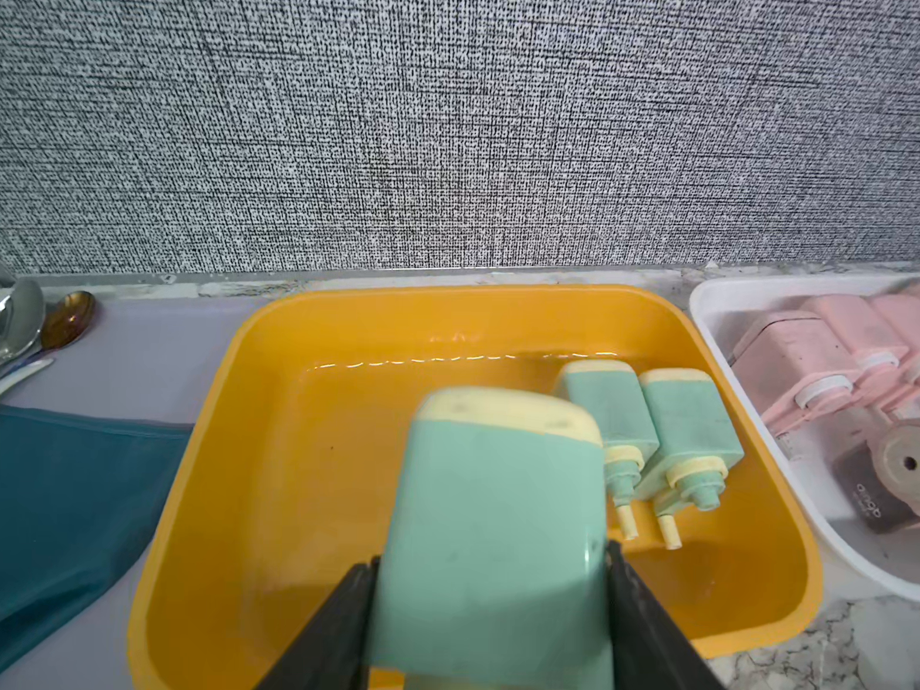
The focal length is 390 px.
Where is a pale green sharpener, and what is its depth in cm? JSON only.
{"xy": [491, 626], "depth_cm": 7.3}
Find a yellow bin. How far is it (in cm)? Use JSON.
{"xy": [279, 504], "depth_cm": 27.3}
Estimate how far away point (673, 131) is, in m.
0.43
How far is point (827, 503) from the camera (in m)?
0.30
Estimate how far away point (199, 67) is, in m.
0.34
